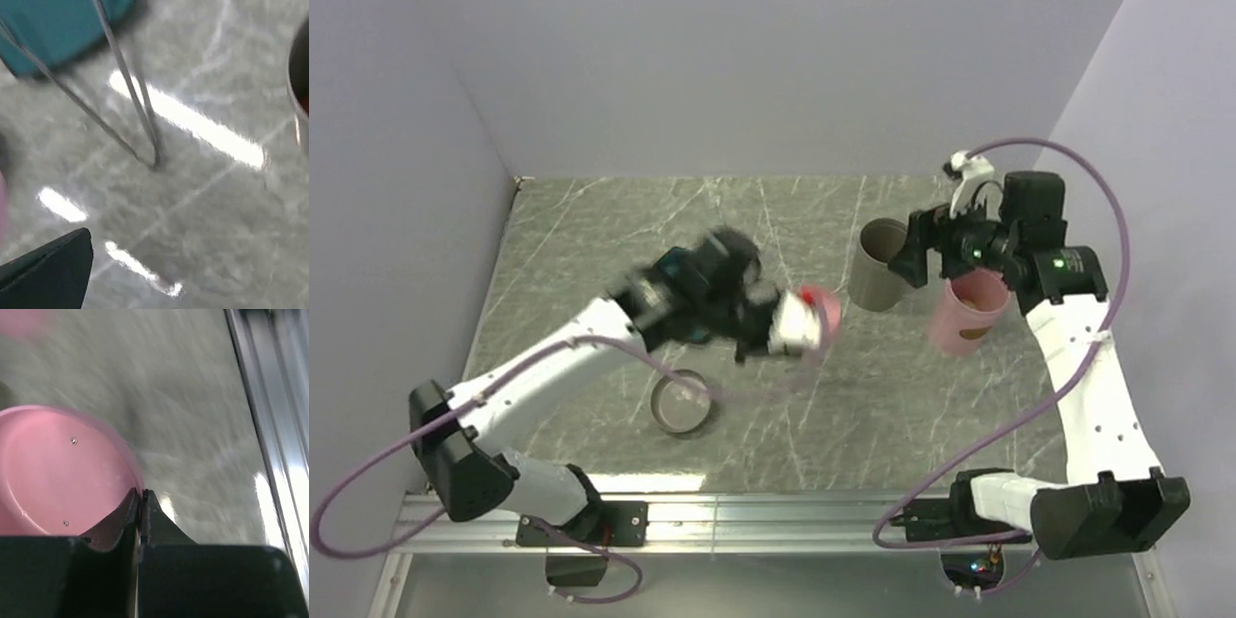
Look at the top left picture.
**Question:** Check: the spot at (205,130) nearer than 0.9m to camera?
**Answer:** yes

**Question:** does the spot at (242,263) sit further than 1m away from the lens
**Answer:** no

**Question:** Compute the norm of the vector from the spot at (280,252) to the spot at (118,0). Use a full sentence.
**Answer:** Taking depth into account, the spot at (280,252) and the spot at (118,0) are 0.321m apart.

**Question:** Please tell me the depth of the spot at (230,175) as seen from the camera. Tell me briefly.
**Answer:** The spot at (230,175) sits 0.427m from the camera.

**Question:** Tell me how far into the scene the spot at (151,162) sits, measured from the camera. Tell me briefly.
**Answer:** The depth at the spot at (151,162) is 0.461m.

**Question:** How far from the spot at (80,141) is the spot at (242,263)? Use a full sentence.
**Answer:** From the spot at (242,263) to the spot at (80,141) it is 0.226m.

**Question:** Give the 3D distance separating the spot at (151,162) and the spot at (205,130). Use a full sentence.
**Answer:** The 3D distance between the spot at (151,162) and the spot at (205,130) comes to 0.067m.

